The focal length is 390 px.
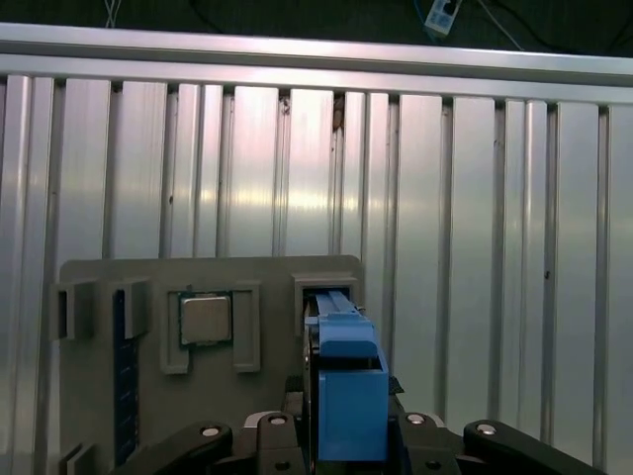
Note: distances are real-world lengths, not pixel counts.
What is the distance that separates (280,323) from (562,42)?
135.1cm

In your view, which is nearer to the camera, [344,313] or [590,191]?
[344,313]

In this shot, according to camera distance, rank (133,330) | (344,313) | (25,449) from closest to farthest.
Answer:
1. (344,313)
2. (133,330)
3. (25,449)

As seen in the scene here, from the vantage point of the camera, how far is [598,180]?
0.29 m

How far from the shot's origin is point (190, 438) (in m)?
0.10

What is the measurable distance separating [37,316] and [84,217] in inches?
3.01

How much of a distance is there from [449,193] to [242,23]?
3.465 feet

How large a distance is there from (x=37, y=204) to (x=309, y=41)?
8.93 inches

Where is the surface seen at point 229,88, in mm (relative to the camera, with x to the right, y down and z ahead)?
(-62, -112, 286)

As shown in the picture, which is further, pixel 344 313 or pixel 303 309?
pixel 303 309

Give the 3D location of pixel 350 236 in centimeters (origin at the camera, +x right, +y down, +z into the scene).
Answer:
(2.6, -0.4, 28.2)

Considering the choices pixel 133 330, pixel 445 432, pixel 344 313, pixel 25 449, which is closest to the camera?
pixel 445 432

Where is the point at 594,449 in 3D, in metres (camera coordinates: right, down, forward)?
(0.206, 0.153, 0.286)

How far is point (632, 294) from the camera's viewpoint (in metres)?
0.29

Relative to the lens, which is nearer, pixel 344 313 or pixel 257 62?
pixel 344 313

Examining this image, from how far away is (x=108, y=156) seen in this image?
0.28 metres

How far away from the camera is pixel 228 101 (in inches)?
11.28

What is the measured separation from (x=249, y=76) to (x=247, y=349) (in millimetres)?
192

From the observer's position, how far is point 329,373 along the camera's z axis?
11.9 centimetres

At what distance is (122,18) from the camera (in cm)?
110.5

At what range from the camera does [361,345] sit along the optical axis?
12.2 cm

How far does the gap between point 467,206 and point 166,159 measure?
22.1cm

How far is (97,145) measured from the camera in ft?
0.91
